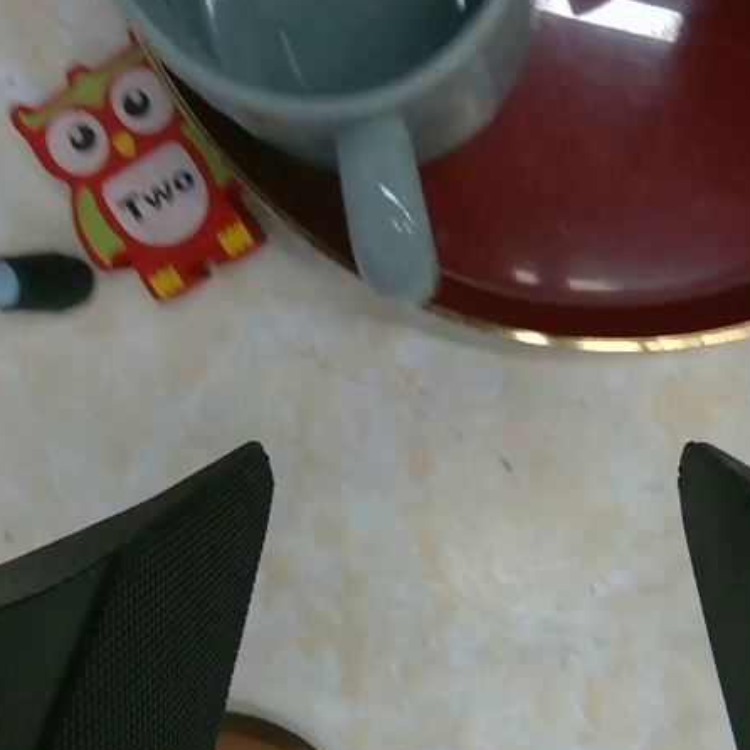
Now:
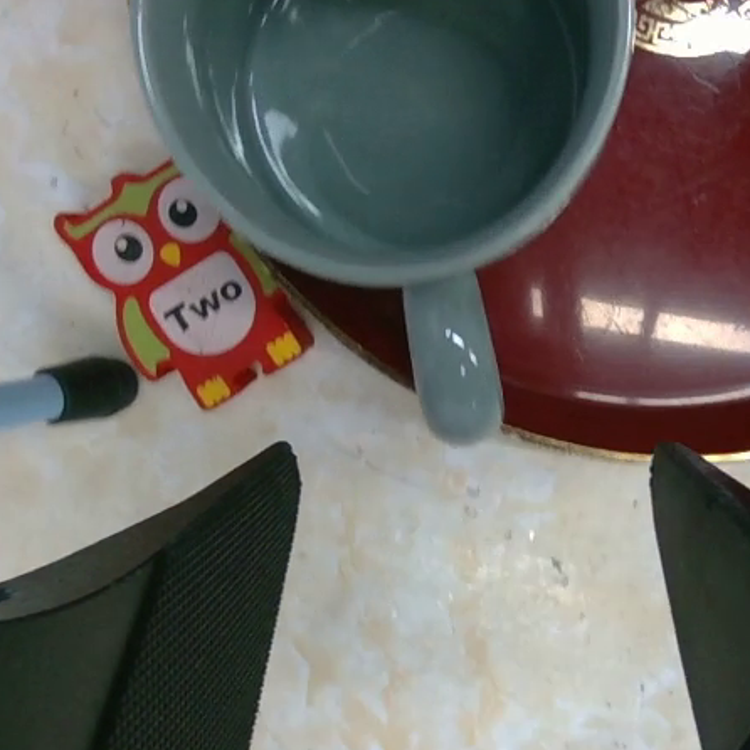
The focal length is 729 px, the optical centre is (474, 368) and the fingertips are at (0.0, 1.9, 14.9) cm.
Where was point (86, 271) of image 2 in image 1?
[41, 162]
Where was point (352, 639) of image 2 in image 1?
[306, 543]
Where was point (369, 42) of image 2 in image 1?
out of view
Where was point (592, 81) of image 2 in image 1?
out of view
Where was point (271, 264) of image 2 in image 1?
[220, 148]
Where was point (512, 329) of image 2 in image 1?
[458, 228]
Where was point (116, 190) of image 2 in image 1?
[71, 82]
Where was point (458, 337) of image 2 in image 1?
[390, 192]
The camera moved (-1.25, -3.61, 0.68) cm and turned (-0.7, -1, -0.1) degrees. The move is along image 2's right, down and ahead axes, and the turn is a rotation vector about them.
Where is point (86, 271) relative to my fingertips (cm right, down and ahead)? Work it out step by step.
Match in image 1: (41, 162)
Lens distortion: small
Corrected for the turn = (41, 162) rotated by (0.7, 1, 0.1) degrees = (57, 154)
Shift in y = 154 - 271 = -117 px
Pixels from centre = 154 - 368 = -214 px
Depth = (focal length * move down - pixels from centre * move ahead) / shift = (729 * (-3.61) - (-214) * 0.68) / (-117) = (-2631.69 - (-145.52)) / (-117) = -2486.17 / (-117) = 21.2 cm
Right of the camera = (x - centre x) * depth / focal length = (86 - 474) * 21.2 / 729 = -11.3 cm
Down from the camera = (y - centre y) * depth / focal length = (271 - 368) * 21.2 / 729 = -2.8 cm
From the fingertips = (right, down, depth) - fingertips = (-11.3, -2.8, 21.2) - (0.0, 1.9, 14.9) = (-11.3, -4.7, 6.3) cm
Would closing now pinch that exact spot? no
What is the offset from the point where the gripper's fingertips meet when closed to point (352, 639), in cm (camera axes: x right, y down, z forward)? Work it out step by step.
Match in image 1: (306, 543)
Lens distortion: small
Corrected for the turn = (306, 543) rotated by (0.7, 1, 0.1) degrees = (320, 533)
Shift in y = 533 - 639 = -106 px
Pixels from centre = 533 - 368 = 165 px
Depth = (focal length * move down - pixels from centre * move ahead) / shift = (729 * (-3.61) - 165 * 0.68) / (-106) = (-2631.69 - 112.2) / (-106) = -2743.89 / (-106) = 25.9 cm
Right of the camera = (x - centre x) * depth / focal length = (352 - 474) * 25.9 / 729 = -4.3 cm
Down from the camera = (y - centre y) * depth / focal length = (639 - 368) * 25.9 / 729 = 9.6 cm
From the fingertips = (right, down, depth) - fingertips = (-4.3, 9.6, 25.9) - (0.0, 1.9, 14.9) = (-4.3, 7.7, 11.0) cm
Would closing now pinch that exact spot? no
